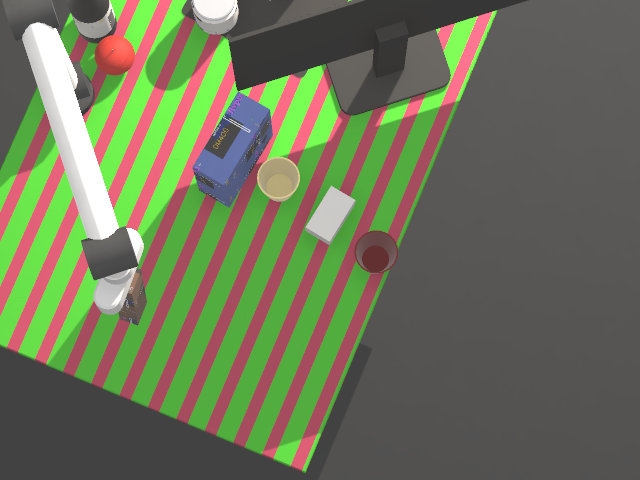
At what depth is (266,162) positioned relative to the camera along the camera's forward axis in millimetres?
4339

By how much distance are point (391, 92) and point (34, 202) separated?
704 mm

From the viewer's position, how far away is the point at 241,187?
4.42m

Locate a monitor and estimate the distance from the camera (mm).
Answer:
(360, 48), 4294 mm

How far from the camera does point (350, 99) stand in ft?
14.57

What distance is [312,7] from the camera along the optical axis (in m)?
4.48

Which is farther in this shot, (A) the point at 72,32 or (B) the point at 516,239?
(B) the point at 516,239

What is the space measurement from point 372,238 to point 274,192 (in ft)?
0.69

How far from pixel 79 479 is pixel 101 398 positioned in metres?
0.18

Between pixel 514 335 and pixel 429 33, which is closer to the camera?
pixel 429 33

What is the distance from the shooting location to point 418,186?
4.43 meters

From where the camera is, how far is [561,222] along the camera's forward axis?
520.2 cm

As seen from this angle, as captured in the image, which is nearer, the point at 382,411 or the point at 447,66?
the point at 447,66

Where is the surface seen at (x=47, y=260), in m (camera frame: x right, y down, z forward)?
(-0.510, 0.038, 4.406)

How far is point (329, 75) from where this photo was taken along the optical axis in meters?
4.46

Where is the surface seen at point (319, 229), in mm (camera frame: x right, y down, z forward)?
(-1, -20, 4370)

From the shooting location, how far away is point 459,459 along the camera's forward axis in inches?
201.44

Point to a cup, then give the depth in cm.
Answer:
[278,178], 442.6 cm

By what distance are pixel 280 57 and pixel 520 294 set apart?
3.975 ft
